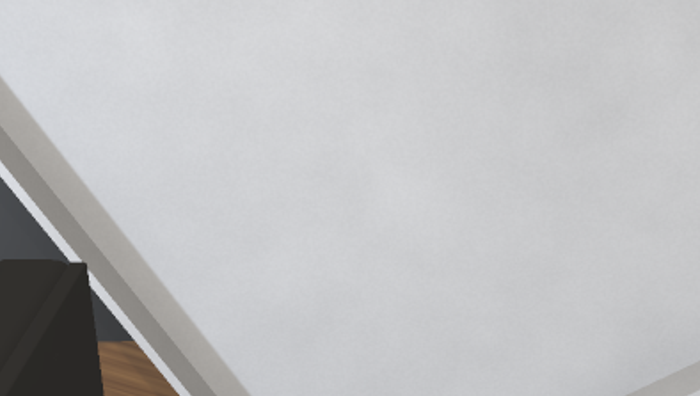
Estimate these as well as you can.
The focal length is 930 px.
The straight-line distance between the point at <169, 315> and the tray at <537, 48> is 10.3cm.
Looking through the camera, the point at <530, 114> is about 19.6cm away.
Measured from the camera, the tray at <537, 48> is 18.9cm away.
